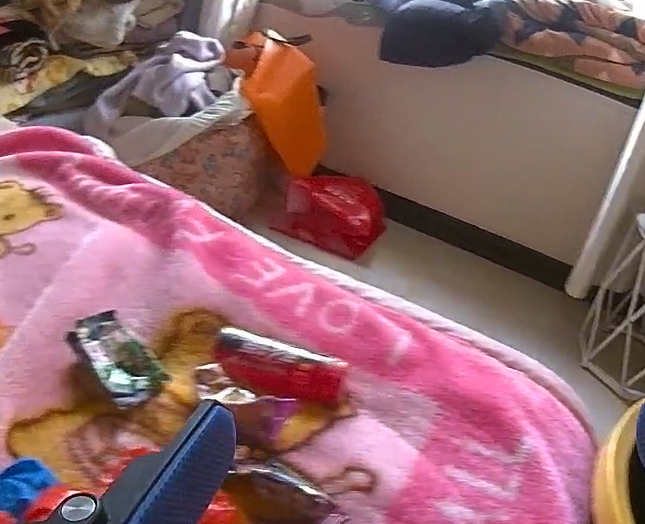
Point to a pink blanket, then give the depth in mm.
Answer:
(414, 484), 273 mm

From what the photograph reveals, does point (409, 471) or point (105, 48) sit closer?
point (409, 471)

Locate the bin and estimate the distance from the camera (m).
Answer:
(615, 500), 0.232 m

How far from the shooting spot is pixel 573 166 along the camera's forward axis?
1326 mm

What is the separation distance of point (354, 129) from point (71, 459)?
157.3 centimetres

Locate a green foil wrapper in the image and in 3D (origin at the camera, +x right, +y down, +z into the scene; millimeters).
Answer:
(117, 359), at (-144, 65, 317)

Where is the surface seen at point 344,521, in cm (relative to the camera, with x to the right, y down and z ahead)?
(0.6, 14.3, 24.8)

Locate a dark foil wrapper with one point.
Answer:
[286,488]

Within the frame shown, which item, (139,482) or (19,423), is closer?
(139,482)

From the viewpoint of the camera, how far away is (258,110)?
1.423 m

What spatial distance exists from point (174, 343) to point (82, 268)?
117 mm

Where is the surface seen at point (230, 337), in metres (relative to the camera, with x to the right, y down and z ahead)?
(-0.064, 0.051, 0.336)

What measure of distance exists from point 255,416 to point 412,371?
0.136 metres

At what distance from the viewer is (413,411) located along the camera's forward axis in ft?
1.087

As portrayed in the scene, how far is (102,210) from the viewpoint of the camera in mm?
503

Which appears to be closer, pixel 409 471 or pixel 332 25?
pixel 409 471

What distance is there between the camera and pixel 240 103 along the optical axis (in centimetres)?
139.3

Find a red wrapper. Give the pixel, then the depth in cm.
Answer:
[282,371], 32.5 cm

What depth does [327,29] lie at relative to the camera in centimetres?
160.9

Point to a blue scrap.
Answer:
[13,484]

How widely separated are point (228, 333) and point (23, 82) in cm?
144.4

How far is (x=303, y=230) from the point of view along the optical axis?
155.2 centimetres

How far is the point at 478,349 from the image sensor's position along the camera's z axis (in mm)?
398
